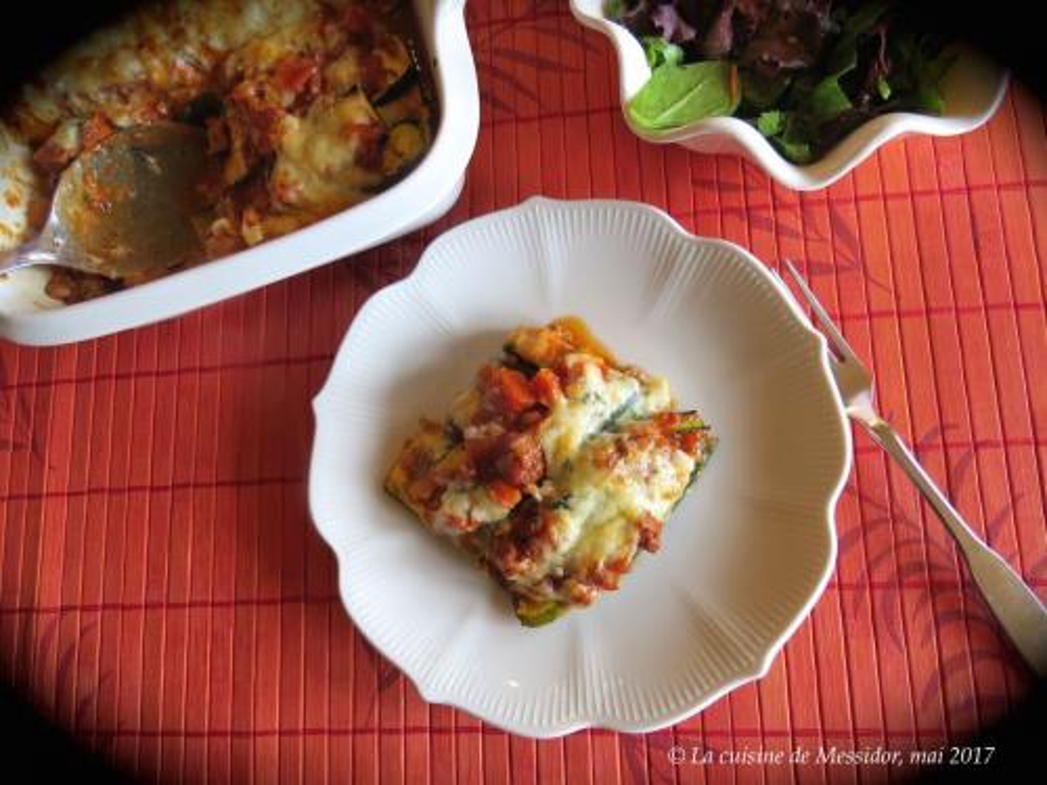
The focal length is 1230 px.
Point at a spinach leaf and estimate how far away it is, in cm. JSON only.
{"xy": [685, 95], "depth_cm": 51.7}
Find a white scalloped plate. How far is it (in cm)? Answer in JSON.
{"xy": [708, 539], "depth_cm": 53.0}
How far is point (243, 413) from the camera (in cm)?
57.3
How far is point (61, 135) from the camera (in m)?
0.53
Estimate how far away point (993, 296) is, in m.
0.55
